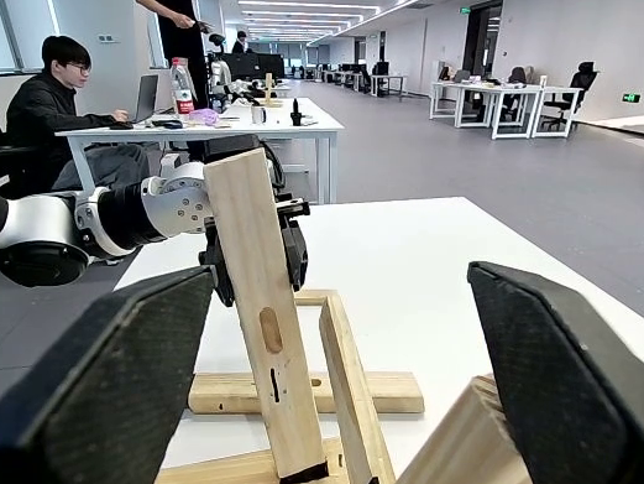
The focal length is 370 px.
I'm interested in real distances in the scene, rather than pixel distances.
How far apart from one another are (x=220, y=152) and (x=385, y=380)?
0.245 m

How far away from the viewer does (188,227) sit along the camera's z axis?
0.353 metres

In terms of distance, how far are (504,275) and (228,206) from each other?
6.45 inches

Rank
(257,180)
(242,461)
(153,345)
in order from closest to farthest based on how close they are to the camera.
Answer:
(153,345) < (257,180) < (242,461)

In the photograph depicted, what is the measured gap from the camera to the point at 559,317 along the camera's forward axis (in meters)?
0.062

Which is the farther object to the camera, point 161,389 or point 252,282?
point 252,282

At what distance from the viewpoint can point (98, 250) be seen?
1.146 feet

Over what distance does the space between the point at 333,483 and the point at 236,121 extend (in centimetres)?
202.5

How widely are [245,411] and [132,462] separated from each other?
30.4cm

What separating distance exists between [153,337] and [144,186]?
1.026 feet

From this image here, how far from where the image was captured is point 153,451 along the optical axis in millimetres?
70

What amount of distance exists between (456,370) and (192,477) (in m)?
0.259

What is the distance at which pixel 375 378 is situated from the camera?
348mm

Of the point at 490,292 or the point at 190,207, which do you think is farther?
the point at 190,207

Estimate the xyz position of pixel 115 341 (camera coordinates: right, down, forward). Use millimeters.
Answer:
(-33, 16, 61)

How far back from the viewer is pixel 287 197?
1.001 ft

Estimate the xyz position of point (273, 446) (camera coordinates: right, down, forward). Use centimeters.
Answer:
(-3.2, 13.8, 25.1)

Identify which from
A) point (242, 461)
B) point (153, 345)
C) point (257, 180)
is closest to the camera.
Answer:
point (153, 345)

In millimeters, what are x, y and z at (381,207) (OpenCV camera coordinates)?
(132, -76, 824)

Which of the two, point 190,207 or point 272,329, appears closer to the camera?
point 272,329

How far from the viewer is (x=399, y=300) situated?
1.639ft

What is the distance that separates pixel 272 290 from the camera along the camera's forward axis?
229mm

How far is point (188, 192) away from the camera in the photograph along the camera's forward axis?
33.9 cm
